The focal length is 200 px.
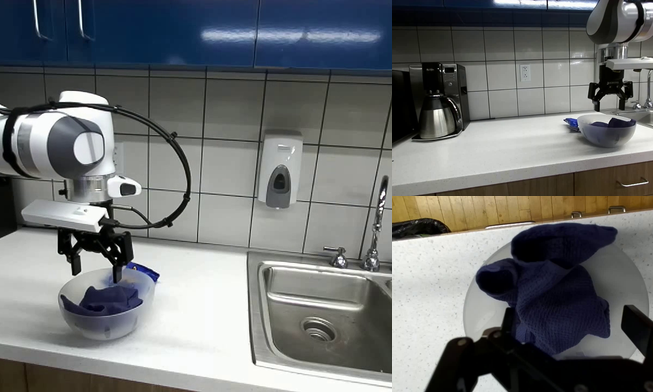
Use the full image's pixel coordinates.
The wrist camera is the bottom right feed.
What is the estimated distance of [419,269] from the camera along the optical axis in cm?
29.2

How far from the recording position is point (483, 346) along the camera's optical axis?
4.52 inches

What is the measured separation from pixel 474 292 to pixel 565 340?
12.6cm

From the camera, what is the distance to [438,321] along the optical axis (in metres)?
0.324

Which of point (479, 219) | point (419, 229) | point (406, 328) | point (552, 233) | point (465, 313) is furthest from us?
point (479, 219)

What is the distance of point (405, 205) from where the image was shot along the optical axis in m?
1.083

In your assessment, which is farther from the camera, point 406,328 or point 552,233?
point 406,328

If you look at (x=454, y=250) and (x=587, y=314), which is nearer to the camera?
(x=587, y=314)

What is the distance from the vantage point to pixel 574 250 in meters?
0.196

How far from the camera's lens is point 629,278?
0.223 meters

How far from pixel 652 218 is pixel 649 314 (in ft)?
0.475

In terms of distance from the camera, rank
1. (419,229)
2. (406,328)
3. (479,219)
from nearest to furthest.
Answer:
(406,328) < (419,229) < (479,219)

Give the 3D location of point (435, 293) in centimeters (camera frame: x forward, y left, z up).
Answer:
(30.5, 13.0, 0.1)

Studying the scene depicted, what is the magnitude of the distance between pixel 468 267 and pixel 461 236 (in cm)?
4.2

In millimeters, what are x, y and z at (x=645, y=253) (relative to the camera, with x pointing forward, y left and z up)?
(269, -170, 56)

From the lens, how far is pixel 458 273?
29.2cm

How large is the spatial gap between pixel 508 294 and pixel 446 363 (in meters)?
0.133

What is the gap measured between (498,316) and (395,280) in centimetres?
16.2

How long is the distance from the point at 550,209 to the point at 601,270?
891 millimetres

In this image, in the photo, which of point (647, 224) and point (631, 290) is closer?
point (631, 290)

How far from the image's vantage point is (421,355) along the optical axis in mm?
351

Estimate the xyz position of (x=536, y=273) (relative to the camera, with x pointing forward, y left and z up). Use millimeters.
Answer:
(201, -14, 21)

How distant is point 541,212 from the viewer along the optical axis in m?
1.042
